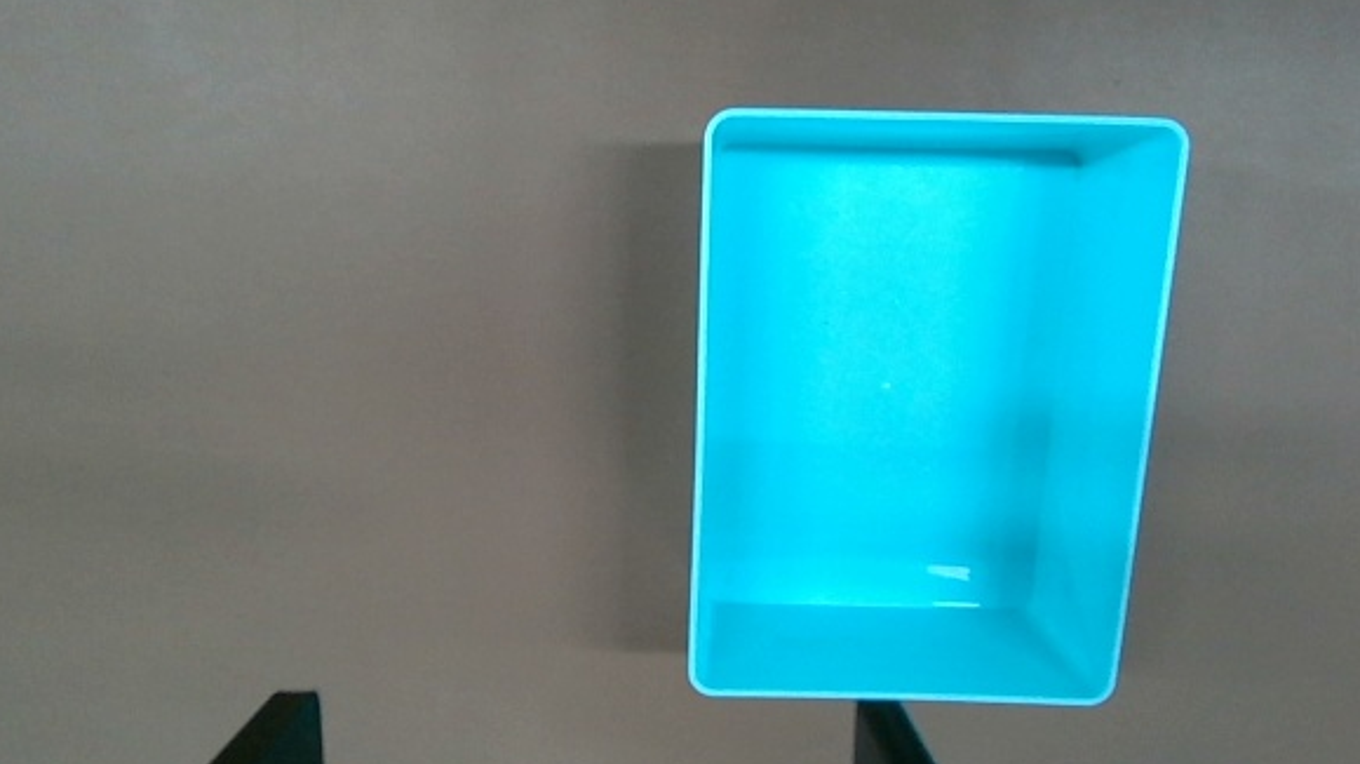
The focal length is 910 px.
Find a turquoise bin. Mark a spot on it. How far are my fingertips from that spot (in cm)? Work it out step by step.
Where the fingertips would meet: at (596, 718), depth ≈ 16.4 cm
Turquoise bin: at (936, 306), depth ≈ 56.5 cm
Ahead = object depth - fingertip depth = 56.5 - 16.4 = 40.1 cm
Right of the fingertips ≈ 18.5 cm
Down from the fingertips ≈ -11.0 cm
Straight-line distance = √(ahead² + right² + down²) = √(40.1² + 18.5² + (-11.0)²) = 45.5 cm
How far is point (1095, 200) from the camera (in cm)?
52.9
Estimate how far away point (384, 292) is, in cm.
57.3
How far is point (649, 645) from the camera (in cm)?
61.9
